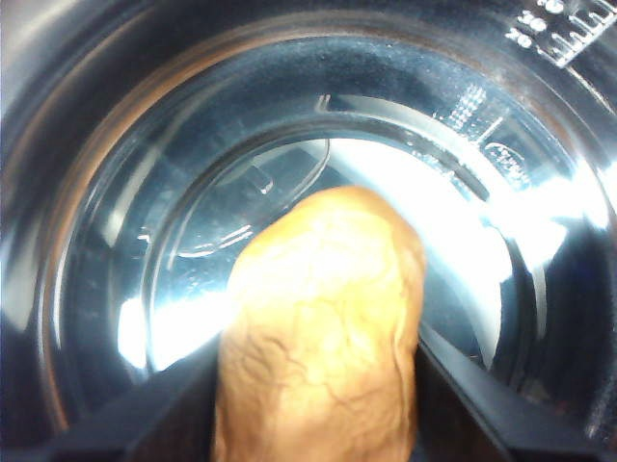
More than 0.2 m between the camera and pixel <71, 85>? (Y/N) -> N
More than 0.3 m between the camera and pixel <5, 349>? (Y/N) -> N
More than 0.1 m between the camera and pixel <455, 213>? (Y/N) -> Y
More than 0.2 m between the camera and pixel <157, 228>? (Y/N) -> N
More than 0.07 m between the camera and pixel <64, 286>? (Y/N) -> Y
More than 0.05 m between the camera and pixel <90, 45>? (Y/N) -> Y
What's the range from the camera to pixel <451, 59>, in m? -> 0.137 m
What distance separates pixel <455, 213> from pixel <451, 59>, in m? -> 0.054 m
